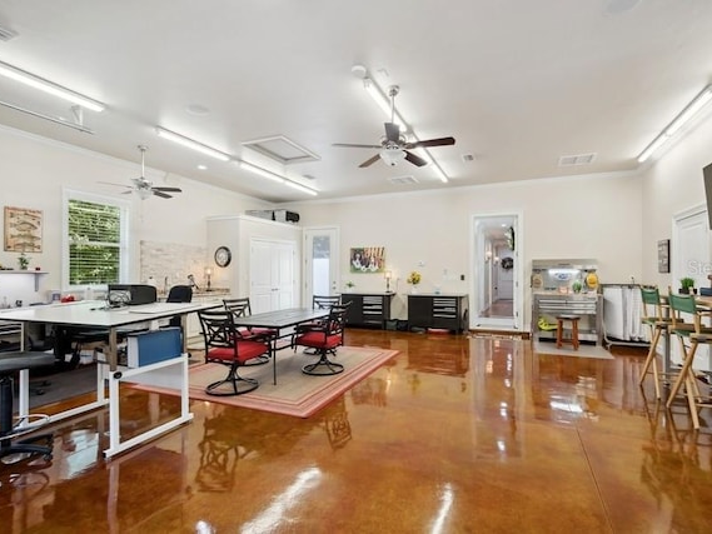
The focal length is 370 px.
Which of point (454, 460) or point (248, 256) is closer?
point (454, 460)

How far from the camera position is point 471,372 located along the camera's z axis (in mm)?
4796

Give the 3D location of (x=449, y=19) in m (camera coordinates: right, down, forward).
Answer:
(0.71, -1.86, 2.72)

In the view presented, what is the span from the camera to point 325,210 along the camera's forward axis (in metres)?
9.37

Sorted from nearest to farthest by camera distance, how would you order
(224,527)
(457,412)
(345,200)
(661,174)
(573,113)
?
1. (224,527)
2. (457,412)
3. (573,113)
4. (661,174)
5. (345,200)

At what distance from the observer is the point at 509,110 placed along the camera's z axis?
4.20 m

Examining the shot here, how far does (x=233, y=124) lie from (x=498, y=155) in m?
4.00

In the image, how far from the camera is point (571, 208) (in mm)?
7028

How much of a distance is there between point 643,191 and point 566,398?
489cm

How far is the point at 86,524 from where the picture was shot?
6.69ft

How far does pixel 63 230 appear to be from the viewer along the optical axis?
18.1ft

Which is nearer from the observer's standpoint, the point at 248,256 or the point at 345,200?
the point at 248,256

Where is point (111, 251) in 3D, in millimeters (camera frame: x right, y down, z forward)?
(-4017, -252, 6244)

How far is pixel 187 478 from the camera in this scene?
2471 mm

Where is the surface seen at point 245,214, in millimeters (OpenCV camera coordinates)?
(-2480, -1198, 8439)

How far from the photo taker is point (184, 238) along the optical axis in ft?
23.9

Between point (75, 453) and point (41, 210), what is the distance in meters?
3.93

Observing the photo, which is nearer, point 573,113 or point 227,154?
point 573,113

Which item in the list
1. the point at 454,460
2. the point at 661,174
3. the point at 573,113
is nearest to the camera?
the point at 454,460

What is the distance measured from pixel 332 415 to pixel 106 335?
6.86 feet

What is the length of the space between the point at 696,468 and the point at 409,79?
12.7 feet

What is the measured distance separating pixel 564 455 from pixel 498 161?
4816mm

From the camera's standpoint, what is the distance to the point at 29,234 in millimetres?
5126
